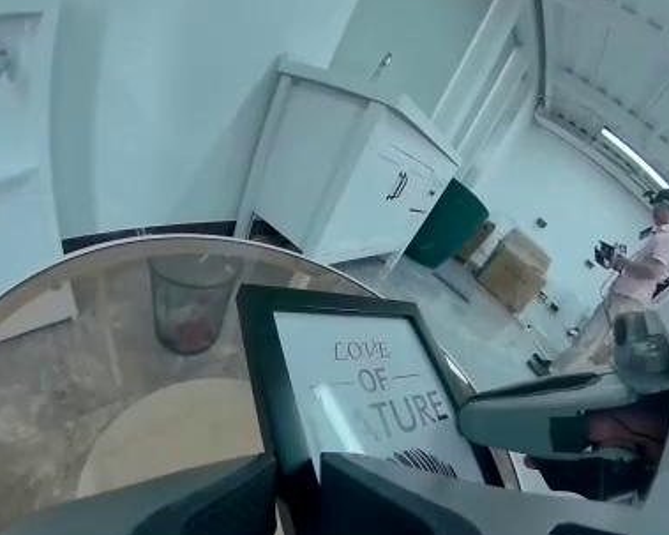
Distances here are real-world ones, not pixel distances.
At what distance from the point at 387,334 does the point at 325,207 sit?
0.815m

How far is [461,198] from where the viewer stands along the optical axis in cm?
182.2

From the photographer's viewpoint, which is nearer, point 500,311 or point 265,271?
point 265,271

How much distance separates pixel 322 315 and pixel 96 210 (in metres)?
1.015

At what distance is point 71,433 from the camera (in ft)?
1.062

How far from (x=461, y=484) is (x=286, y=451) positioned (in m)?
0.067

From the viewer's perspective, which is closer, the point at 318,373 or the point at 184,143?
the point at 318,373

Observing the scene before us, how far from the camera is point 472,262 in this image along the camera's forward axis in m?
3.202

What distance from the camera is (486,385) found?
130.6 centimetres

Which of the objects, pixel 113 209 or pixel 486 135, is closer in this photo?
pixel 113 209

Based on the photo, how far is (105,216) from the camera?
0.750 meters

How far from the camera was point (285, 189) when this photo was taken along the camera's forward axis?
1.054 meters

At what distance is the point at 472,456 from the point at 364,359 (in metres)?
0.093

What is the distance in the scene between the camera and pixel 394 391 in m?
0.134

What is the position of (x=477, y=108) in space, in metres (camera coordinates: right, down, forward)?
(1.664, -1.872, 2.837)

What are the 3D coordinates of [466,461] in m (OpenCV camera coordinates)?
(0.083, 0.110, 0.126)

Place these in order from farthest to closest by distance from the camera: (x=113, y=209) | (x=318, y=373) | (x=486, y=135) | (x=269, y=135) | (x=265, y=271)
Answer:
(x=486, y=135), (x=269, y=135), (x=113, y=209), (x=265, y=271), (x=318, y=373)

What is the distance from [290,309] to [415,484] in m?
0.097

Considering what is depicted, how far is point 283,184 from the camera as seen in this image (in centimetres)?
105.7

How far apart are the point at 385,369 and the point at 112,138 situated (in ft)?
3.264

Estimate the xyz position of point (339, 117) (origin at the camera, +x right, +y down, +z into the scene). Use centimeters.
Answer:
(2.7, -49.8, 85.9)

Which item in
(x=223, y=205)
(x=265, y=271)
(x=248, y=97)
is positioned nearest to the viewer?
(x=265, y=271)

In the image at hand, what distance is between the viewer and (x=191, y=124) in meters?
0.830
